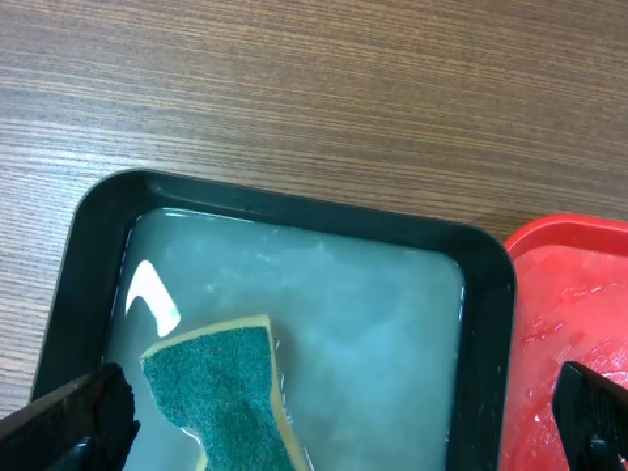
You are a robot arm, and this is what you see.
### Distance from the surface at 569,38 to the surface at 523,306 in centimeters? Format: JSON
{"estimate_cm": 16.4}

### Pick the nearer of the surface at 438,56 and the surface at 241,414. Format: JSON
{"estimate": "surface at 241,414"}

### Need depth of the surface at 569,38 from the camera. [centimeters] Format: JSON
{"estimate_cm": 24.2}

